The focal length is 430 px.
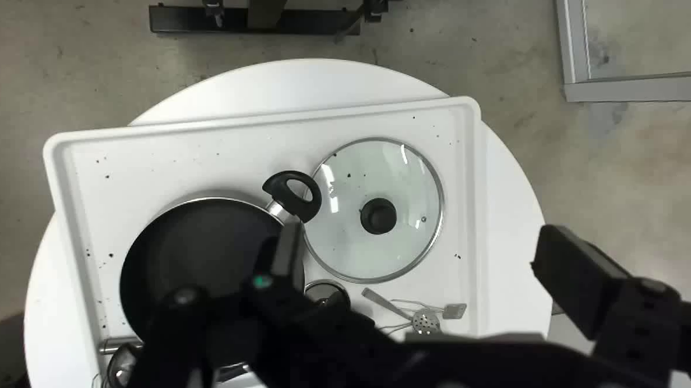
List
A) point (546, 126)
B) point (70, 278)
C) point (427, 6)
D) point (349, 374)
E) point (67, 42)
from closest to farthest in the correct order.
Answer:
point (349, 374), point (70, 278), point (67, 42), point (427, 6), point (546, 126)

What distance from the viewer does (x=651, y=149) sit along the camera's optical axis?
172.9cm

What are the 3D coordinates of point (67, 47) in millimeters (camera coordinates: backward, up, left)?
(-1230, 428, 810)

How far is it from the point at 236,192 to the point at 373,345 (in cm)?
62.1

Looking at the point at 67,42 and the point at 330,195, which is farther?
the point at 67,42

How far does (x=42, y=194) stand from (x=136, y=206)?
871 mm

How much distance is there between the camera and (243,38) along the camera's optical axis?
1326mm

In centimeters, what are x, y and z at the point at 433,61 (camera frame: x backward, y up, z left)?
(-147.5, 45.8, -30.1)

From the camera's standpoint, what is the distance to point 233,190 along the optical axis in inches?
26.72

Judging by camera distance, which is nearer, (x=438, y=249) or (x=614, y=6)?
(x=438, y=249)

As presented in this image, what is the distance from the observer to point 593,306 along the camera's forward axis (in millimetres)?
129

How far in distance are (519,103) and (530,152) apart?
0.19 meters

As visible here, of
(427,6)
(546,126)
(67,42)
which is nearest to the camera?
(67,42)

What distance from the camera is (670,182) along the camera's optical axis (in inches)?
69.92

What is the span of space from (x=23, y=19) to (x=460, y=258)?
1.34m

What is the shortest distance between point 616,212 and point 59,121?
203.2 centimetres

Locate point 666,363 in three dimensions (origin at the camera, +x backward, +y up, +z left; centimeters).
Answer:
(-8.5, -3.3, -6.2)

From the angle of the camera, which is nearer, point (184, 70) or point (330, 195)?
point (330, 195)

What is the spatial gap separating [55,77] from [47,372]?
3.045 feet

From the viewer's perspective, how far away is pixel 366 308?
29.35 inches

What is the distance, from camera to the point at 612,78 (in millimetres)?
1503

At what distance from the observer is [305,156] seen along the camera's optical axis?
2.257 feet

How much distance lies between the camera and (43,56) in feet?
4.01
